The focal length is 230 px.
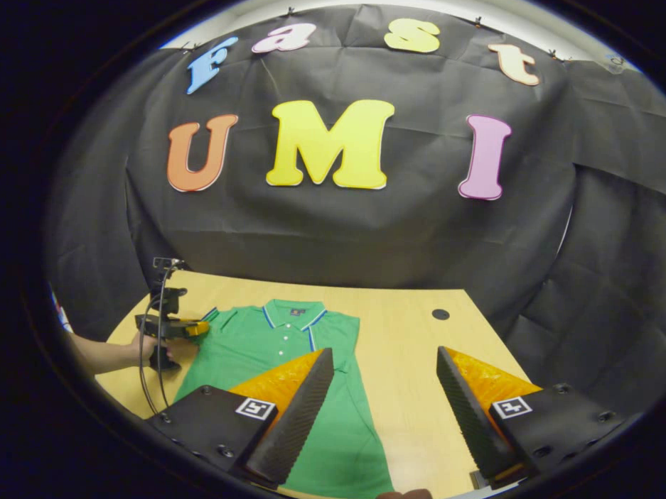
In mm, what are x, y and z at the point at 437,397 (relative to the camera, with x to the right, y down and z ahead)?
(186, 339, 323)

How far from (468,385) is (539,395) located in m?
0.04

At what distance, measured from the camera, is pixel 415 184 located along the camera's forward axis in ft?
1.94

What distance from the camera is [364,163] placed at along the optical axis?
0.59 metres

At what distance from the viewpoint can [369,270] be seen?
71.9 centimetres

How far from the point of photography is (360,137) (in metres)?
0.56

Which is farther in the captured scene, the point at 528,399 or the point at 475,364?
the point at 475,364

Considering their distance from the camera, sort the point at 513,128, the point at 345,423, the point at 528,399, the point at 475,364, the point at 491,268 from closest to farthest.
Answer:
the point at 528,399
the point at 475,364
the point at 345,423
the point at 513,128
the point at 491,268

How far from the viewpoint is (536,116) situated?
40.3 centimetres

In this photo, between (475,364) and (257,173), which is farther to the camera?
(257,173)

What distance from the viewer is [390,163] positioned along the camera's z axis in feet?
1.91

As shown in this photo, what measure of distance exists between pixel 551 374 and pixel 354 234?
3.430 feet

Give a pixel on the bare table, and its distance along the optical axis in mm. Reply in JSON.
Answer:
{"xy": [410, 360], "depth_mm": 435}

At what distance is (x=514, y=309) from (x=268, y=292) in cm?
97.9

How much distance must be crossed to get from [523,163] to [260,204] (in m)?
0.86

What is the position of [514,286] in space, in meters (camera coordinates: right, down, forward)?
(0.692, 0.165, 0.662)

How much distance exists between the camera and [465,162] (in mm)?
539

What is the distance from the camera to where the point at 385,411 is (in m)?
0.31
